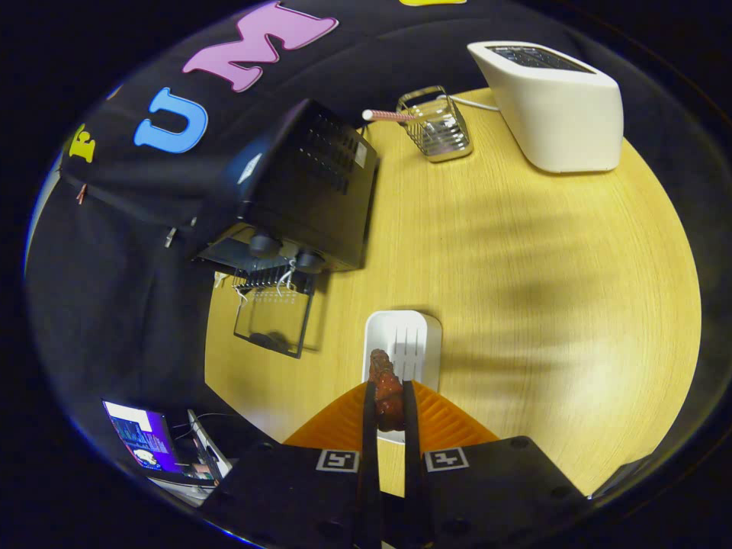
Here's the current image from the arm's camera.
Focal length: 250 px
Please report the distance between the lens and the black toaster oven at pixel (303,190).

Approx. 9.8 inches.

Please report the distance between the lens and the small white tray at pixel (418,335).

Approx. 9.4 inches.

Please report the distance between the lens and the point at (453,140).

Approx. 10.4 inches.

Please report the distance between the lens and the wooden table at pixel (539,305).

Approx. 7.2 inches.

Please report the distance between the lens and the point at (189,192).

Approx. 32.4 inches.

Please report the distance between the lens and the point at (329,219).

Approx. 11.2 inches.

